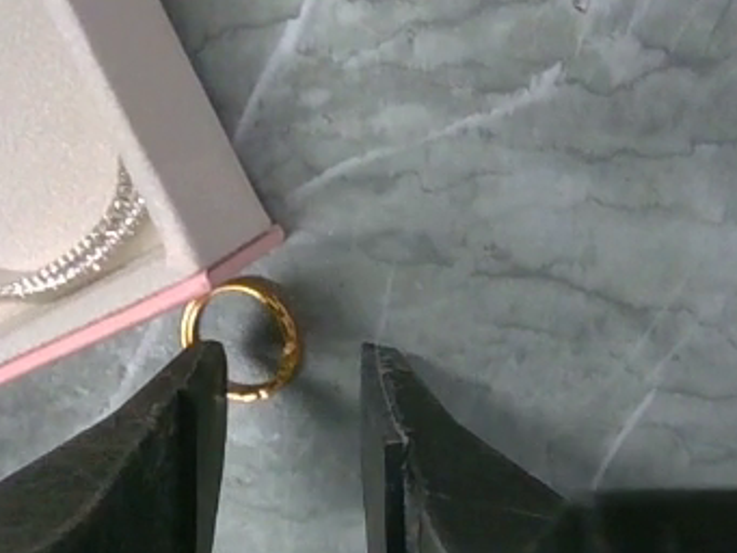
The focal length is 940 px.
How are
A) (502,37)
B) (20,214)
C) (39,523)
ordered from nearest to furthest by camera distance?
(39,523) → (502,37) → (20,214)

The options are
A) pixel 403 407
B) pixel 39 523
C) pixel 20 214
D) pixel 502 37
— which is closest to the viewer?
pixel 39 523

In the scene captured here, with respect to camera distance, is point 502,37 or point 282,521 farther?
point 282,521

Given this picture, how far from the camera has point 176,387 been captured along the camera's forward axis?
0.125 metres

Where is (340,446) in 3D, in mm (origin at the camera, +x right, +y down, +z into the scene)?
(-5, 28, 158)

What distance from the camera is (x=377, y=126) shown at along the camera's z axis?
0.475 feet

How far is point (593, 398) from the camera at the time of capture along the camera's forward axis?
146 millimetres

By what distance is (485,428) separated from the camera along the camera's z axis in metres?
0.151

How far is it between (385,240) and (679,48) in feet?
0.168

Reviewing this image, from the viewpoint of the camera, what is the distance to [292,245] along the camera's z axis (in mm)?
153

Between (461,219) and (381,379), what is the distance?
0.031 metres

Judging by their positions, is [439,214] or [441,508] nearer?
[441,508]

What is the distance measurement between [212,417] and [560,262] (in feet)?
0.189

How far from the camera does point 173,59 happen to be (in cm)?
14.2

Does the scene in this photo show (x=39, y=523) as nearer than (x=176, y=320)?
Yes

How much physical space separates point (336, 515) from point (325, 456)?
0.011m

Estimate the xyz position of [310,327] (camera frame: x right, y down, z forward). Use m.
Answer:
(-0.010, 0.008, 0.155)

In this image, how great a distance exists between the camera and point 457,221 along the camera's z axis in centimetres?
14.5

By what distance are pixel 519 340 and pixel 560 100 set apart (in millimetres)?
37

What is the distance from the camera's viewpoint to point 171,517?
10.8 centimetres

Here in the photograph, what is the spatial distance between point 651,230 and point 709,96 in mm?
20

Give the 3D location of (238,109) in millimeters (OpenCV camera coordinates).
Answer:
(-21, -27, 150)

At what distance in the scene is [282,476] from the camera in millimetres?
163
